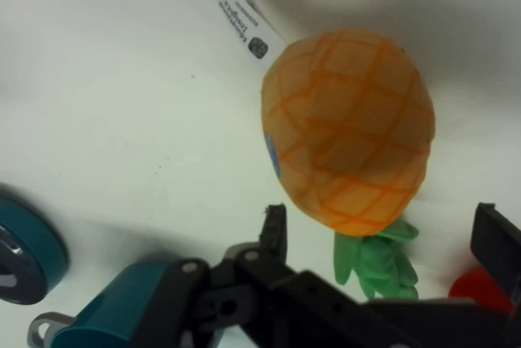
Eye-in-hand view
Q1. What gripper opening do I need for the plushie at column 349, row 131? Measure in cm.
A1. 7.1 cm

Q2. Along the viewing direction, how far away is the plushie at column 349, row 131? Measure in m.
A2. 0.142 m

